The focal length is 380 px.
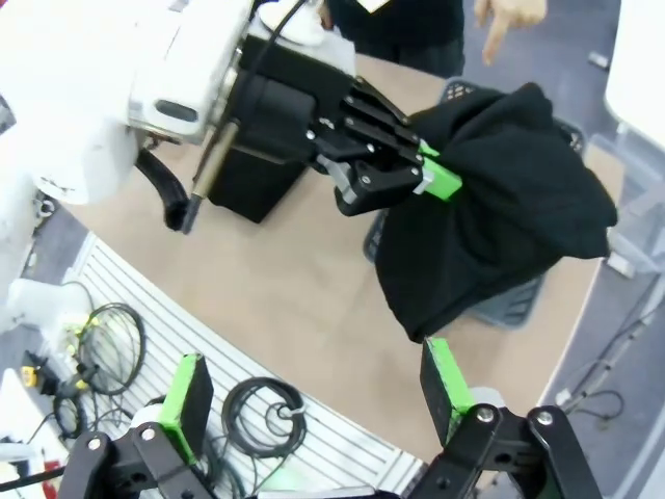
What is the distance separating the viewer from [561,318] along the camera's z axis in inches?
19.42

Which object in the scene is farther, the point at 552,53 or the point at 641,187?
the point at 552,53

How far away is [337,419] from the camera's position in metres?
0.685

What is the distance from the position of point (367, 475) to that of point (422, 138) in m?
0.624

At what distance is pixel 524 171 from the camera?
231 millimetres

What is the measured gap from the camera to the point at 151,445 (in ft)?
0.272

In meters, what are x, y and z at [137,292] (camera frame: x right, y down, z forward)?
(-0.488, 0.085, 0.866)

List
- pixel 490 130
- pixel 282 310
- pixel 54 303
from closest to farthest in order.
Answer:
pixel 490 130 → pixel 282 310 → pixel 54 303

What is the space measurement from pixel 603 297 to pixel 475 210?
141.8 cm

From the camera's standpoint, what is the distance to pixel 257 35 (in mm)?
173

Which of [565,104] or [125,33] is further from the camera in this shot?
[565,104]

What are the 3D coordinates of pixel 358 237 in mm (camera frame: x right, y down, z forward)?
(43, -34, 602)

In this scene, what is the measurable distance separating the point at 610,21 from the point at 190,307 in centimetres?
256.7

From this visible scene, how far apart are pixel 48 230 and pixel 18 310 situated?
6.177 feet

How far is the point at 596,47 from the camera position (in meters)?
1.453

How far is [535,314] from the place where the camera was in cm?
50.7

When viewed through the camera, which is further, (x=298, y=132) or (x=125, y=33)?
(x=298, y=132)

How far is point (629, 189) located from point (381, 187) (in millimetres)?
1607

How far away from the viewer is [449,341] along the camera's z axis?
1.747ft

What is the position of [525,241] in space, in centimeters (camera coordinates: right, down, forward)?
(14.2, -1.3, 25.4)

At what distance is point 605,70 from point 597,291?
117.9cm

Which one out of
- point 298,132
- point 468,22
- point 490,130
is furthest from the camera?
point 468,22

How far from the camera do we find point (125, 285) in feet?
2.890
